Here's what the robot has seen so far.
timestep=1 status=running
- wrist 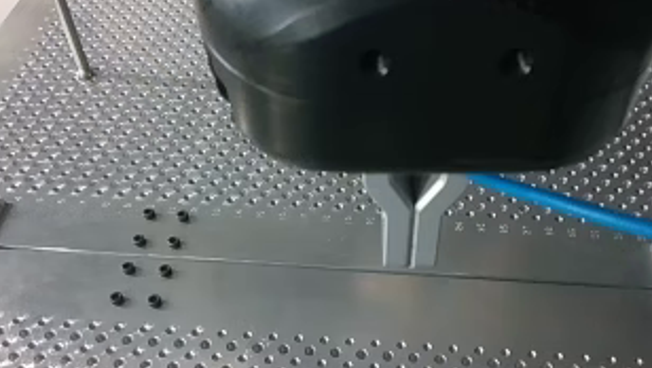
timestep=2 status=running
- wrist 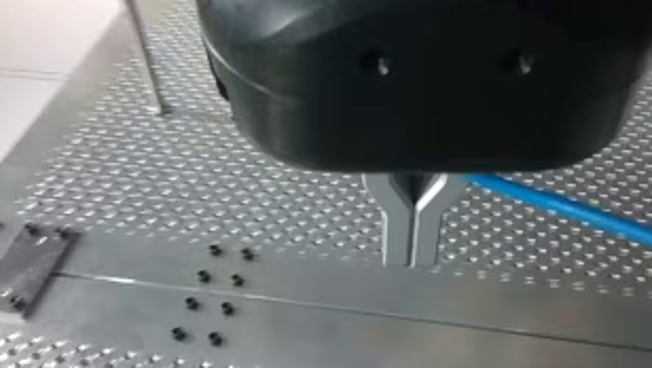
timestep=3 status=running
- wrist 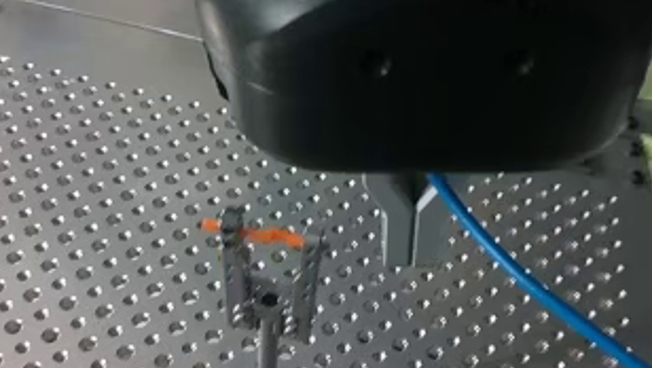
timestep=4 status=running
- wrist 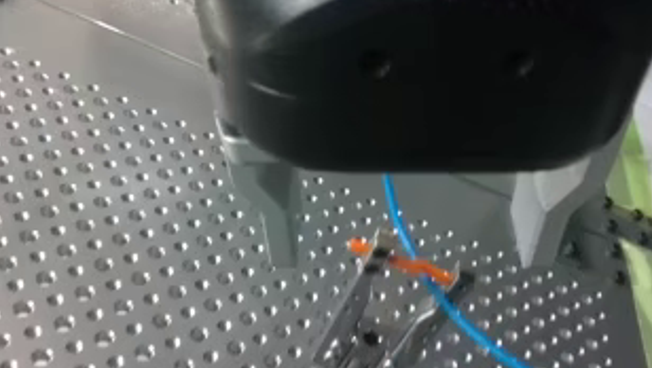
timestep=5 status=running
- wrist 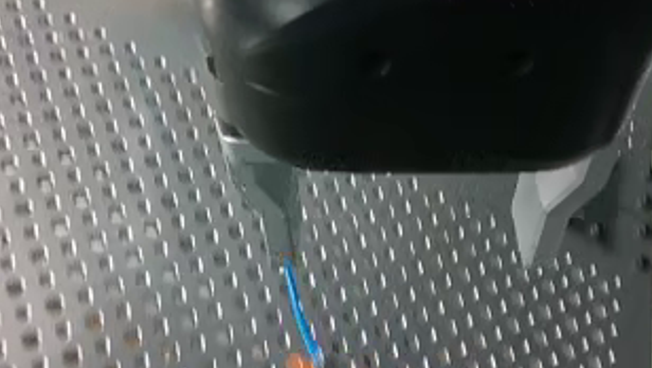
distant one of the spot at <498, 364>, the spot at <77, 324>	the spot at <498, 364>
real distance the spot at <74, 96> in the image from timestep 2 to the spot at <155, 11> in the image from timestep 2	201 mm
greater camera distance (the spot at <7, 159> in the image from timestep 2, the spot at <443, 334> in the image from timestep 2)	the spot at <7, 159> in the image from timestep 2
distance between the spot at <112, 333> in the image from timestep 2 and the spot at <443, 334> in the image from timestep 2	263 mm
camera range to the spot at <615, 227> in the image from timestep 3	423 mm
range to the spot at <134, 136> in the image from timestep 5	383 mm
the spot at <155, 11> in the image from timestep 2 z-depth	904 mm
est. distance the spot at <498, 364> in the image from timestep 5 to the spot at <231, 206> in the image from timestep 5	184 mm
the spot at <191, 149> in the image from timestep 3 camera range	436 mm
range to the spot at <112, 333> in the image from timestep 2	519 mm
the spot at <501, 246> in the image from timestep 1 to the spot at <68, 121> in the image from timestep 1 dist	446 mm
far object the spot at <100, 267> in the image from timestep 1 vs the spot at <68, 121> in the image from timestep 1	the spot at <68, 121> in the image from timestep 1
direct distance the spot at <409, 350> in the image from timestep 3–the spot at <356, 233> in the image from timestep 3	84 mm
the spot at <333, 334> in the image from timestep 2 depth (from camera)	506 mm
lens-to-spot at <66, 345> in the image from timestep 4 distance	308 mm
